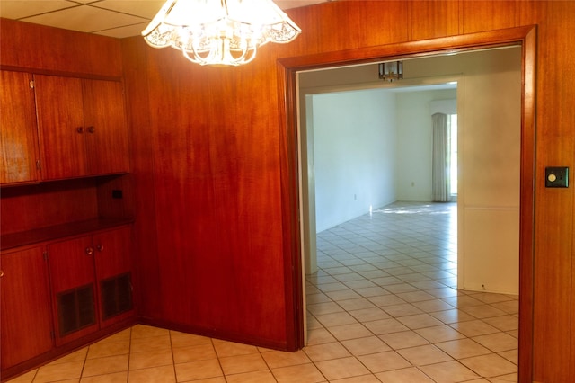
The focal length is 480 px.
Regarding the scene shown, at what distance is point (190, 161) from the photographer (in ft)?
12.1

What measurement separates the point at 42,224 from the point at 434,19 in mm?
3258

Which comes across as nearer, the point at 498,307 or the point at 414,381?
the point at 414,381

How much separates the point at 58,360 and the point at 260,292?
1531 mm

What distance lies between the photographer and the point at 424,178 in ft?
37.3

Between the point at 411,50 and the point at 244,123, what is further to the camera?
the point at 244,123

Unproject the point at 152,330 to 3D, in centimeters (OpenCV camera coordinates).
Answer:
(-112, 115, 397)

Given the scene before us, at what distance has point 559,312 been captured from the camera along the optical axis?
2713 mm

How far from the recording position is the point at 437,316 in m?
4.04

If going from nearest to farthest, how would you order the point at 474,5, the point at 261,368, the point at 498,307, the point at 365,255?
the point at 474,5 < the point at 261,368 < the point at 498,307 < the point at 365,255

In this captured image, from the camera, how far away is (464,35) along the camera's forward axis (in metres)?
2.76

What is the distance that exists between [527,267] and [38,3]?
327cm

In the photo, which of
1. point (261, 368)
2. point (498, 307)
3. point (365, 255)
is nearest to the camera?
point (261, 368)

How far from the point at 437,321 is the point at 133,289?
2.55 metres

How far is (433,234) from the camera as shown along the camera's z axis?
7410 millimetres

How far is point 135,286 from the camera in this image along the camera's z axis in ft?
13.4

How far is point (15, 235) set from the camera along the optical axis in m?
3.55

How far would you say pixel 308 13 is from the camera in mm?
3174

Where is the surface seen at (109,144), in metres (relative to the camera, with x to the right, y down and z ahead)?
(-1.44, -0.38, 3.87)

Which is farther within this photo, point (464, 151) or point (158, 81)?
point (464, 151)

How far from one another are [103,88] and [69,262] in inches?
54.3

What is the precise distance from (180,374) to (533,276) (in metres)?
2.28

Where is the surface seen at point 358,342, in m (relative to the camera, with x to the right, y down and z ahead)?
(0.53, 1.13, 3.58)
